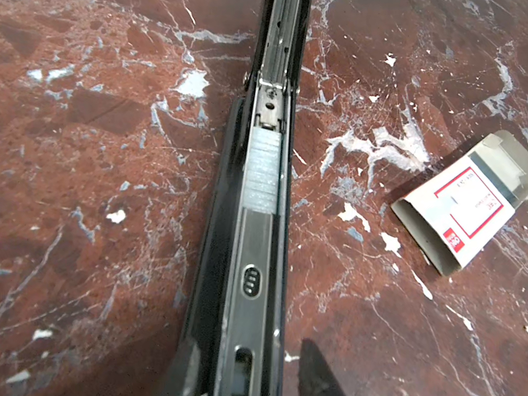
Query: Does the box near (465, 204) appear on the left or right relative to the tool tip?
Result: right
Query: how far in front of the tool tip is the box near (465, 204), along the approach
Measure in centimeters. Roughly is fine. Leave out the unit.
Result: 10
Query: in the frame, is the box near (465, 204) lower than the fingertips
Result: no
